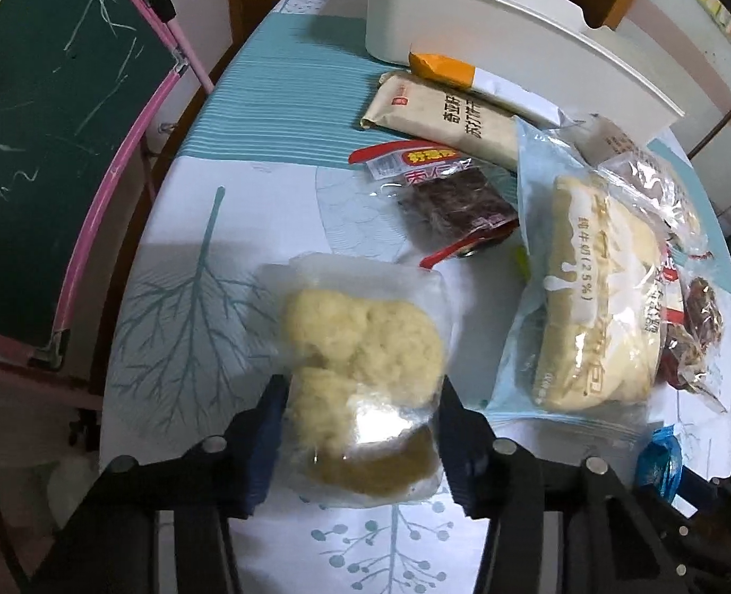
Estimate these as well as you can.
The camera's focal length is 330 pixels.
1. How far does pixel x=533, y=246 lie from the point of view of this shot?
Roughly 122 mm.
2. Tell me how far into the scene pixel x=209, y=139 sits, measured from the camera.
Roughly 159 mm.
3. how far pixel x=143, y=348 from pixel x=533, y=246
Roughly 172 mm.
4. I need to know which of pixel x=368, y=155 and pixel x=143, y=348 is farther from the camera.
Pixel x=368, y=155.
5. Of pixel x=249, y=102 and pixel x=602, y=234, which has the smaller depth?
Pixel x=602, y=234.
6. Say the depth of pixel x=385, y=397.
Roughly 99 mm.
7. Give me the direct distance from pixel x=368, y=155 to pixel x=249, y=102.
Roughly 90 mm.
